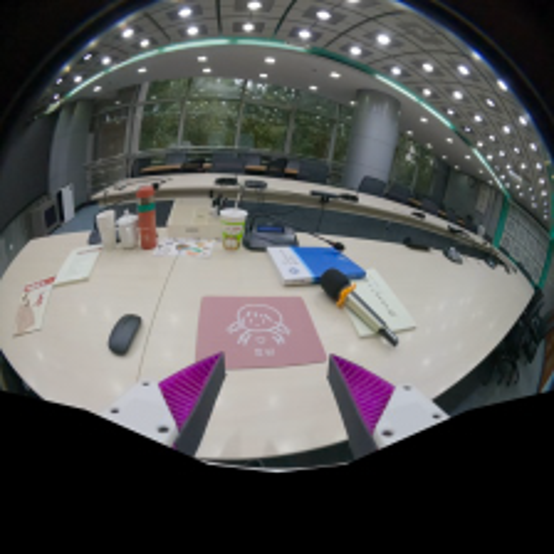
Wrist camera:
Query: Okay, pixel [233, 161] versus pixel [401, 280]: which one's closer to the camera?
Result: pixel [401, 280]
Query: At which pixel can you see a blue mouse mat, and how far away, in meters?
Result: Blue mouse mat not visible
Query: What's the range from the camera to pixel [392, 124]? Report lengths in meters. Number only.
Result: 3.05
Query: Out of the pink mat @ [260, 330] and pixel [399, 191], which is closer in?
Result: pink mat @ [260, 330]
